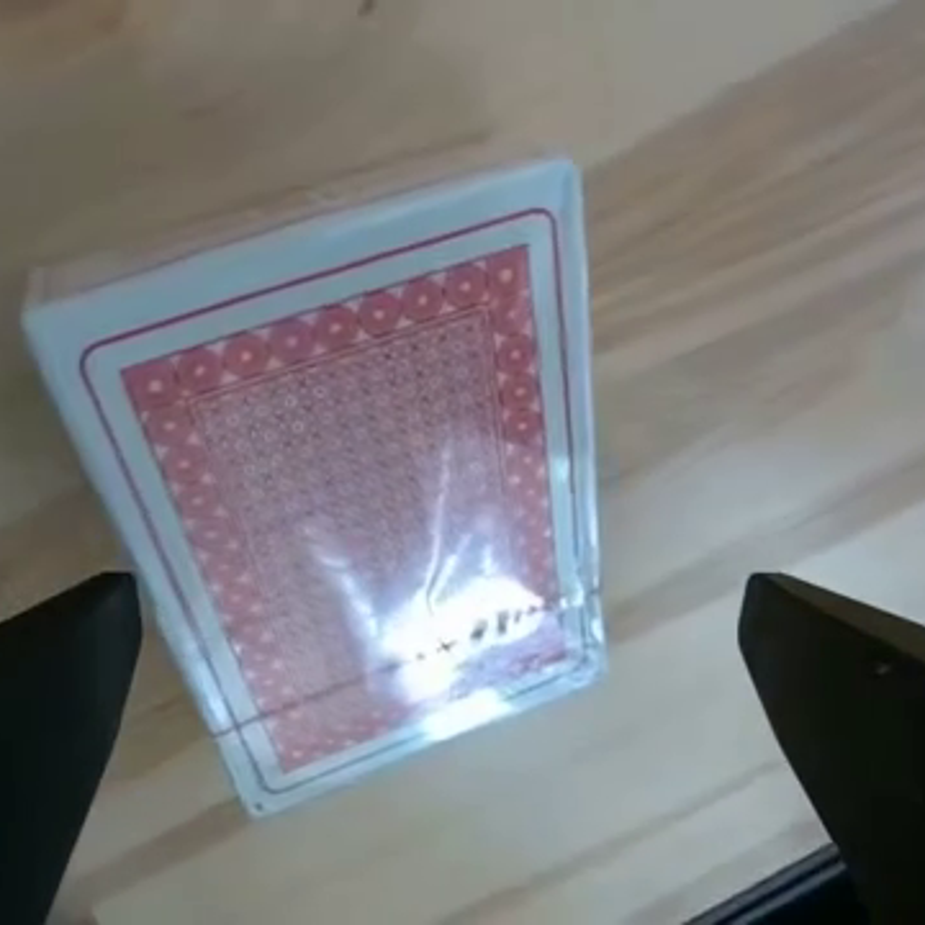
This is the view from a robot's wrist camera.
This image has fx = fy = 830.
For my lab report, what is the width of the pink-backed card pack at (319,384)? I'd estimate 74 mm.
